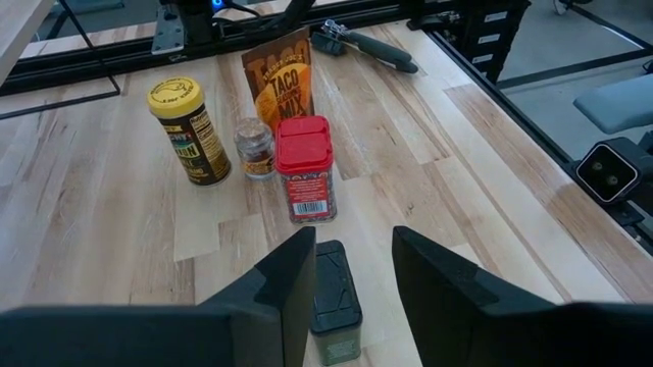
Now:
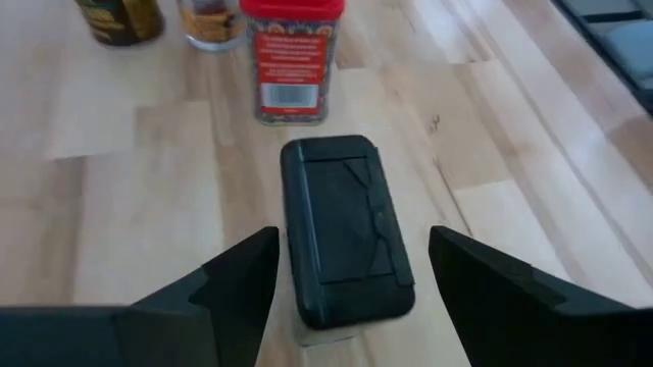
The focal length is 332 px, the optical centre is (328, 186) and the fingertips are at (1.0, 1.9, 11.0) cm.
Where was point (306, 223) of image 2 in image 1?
[312, 284]
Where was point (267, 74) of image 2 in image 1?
[295, 198]
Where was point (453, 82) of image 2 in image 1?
[423, 177]
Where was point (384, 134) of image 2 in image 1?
[374, 220]
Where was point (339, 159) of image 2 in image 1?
[325, 254]
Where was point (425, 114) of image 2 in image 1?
[403, 203]
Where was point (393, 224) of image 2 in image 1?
[350, 283]
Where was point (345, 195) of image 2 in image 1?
[329, 271]
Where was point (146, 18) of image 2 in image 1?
[221, 167]
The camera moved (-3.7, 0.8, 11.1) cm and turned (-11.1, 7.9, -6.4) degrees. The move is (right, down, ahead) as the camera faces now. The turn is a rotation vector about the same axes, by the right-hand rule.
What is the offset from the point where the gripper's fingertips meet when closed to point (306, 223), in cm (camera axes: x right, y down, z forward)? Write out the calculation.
Same point in image 1: (312, 284)
Lens distortion: too large to triangulate
Depth ≈ 9.1 cm
Right of the camera = (x − centre x) × depth ÷ focal length = (306 − 328) × 9.1 ÷ 332 = -0.6 cm
Down from the camera = (y − centre y) × depth ÷ focal length = (223 − 186) × 9.1 ÷ 332 = 1.0 cm
From the fingertips = (right, down, depth) − fingertips = (-0.6, 1.0, 9.1) − (1.0, 1.9, 11.0) = (-1.6, -0.9, -1.9) cm
Between the fingers? maybe
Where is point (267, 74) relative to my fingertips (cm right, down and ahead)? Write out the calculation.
Same point in image 1: (295, 198)
Lens distortion: small
With the camera's turn undone = (295, 198) rotated by (11.1, -7.9, 6.4) degrees = (250, 126)
Shift in y = 126 − 74 = 52 px
Pixels from centre = 126 − 186 = -60 px
Depth = (focal length × move down − pixels from centre × move ahead) ÷ shift = (332 × 0.8 − (-60) × 11.1) ÷ 52 = (265.6 − (-666)) ÷ 52 = 931.6 ÷ 52 = 17.9 cm
Right of the camera = (x − centre x) × depth ÷ focal length = (267 − 328) × 17.9 ÷ 332 = -3.3 cm
Down from the camera = (y − centre y) × depth ÷ focal length = (74 − 186) × 17.9 ÷ 332 = -6.0 cm
From the fingertips = (right, down, depth) − fingertips = (-3.3, -6.0, 17.9) − (1.0, 1.9, 11.0) = (-4.3, -7.9, 6.9) cm
Between the fingers? no
